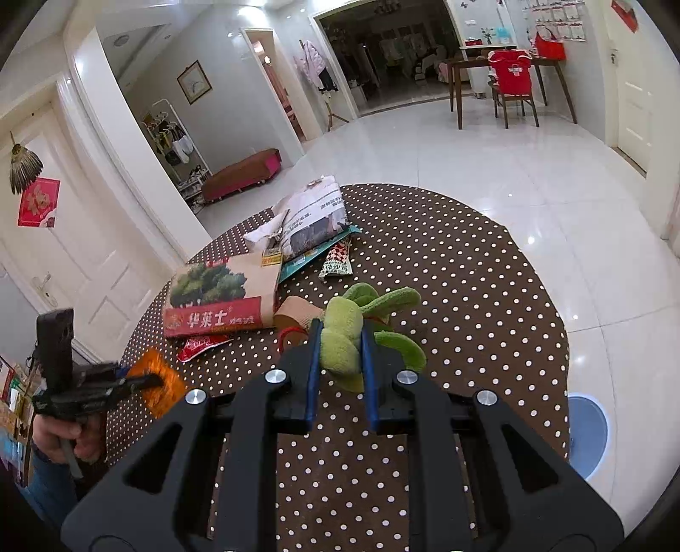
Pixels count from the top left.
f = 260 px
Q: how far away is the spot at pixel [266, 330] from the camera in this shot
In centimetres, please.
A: About 24.5 centimetres.
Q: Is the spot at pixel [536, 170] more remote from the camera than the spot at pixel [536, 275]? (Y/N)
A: Y.
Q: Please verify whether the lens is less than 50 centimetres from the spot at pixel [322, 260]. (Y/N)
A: Y.
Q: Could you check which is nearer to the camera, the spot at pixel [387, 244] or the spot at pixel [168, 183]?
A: The spot at pixel [387, 244] is the nearer one.
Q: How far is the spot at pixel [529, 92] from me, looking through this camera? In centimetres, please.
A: It's roughly 162.4 centimetres from the lens.
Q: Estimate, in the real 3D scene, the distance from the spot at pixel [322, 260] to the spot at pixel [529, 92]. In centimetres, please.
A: 280.3 centimetres
